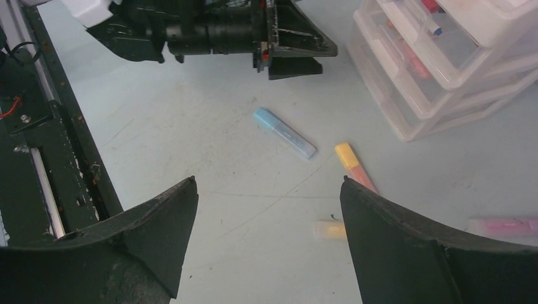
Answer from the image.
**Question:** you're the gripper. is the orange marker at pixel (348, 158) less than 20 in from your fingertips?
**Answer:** Yes

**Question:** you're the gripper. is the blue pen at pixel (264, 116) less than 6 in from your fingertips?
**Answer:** No

